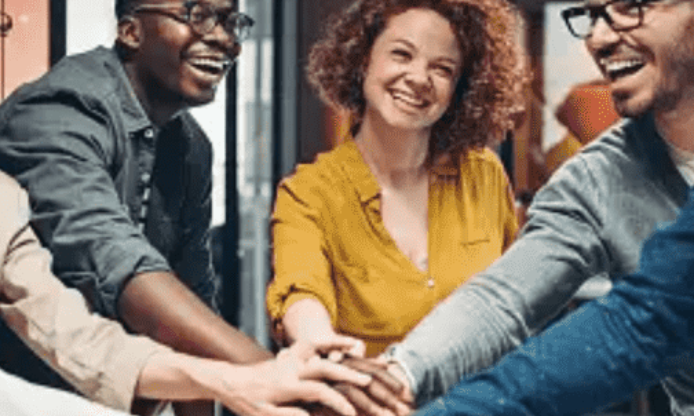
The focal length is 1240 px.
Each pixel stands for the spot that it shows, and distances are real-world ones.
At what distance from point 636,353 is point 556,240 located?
0.44 meters

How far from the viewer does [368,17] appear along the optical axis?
8.81 feet

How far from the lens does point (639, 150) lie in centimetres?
217

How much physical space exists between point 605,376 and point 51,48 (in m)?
1.86

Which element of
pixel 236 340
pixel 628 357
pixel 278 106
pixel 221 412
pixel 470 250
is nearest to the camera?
pixel 628 357

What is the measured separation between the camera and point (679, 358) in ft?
6.74

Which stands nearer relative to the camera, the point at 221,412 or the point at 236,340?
the point at 236,340

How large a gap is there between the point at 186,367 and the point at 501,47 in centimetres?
112

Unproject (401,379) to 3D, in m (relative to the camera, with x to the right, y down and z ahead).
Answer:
(0.09, 0.29, 2.13)

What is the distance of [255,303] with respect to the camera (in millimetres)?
4977

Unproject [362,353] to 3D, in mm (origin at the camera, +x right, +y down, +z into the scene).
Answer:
(27, 254, 2187)

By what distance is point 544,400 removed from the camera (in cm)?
183

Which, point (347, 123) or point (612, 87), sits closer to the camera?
point (612, 87)

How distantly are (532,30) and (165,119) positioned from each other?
168 cm

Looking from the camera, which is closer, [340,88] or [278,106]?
[340,88]

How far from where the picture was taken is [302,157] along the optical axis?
4.68 m

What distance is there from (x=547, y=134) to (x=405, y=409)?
180cm

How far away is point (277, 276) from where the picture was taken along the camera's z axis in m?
2.52

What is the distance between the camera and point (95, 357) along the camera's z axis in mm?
1969

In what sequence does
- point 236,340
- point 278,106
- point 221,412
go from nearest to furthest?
point 236,340 → point 221,412 → point 278,106

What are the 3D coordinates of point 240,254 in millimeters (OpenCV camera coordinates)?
(-414, 178, 4782)

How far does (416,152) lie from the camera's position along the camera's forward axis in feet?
8.77

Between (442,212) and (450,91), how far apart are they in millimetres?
258
